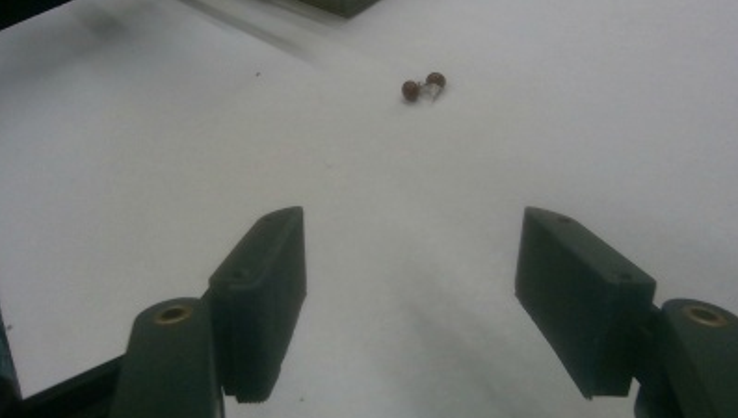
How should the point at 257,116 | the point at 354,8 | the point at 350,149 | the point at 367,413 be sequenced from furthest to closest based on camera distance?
the point at 354,8, the point at 257,116, the point at 350,149, the point at 367,413

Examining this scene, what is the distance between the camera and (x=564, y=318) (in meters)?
0.080

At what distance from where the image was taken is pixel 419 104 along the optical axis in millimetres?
238

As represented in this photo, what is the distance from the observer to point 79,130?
29.1 centimetres

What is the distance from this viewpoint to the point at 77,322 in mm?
193

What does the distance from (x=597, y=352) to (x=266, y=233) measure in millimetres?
67

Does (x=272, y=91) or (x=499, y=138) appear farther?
(x=272, y=91)

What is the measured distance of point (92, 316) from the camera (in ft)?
0.633

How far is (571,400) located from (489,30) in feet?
0.752

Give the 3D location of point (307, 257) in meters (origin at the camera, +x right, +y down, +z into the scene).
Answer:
(-0.029, 0.023, 0.190)

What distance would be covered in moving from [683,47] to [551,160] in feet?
0.388

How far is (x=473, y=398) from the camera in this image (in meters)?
0.141

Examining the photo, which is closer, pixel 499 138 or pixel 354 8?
pixel 499 138

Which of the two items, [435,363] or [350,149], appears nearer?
[435,363]

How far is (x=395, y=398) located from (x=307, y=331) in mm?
45

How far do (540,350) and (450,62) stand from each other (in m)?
0.184

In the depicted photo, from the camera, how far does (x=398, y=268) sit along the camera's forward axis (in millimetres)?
177

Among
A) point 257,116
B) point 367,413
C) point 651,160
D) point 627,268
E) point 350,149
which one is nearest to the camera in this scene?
point 627,268

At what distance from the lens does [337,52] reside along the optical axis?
287 mm

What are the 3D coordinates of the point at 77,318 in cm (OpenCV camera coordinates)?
(-13.9, 5.2, 19.4)

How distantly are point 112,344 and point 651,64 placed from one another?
12.27 inches

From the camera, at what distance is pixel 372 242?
0.187m

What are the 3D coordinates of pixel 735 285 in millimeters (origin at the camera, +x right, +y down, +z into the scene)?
(136, 28, 146)
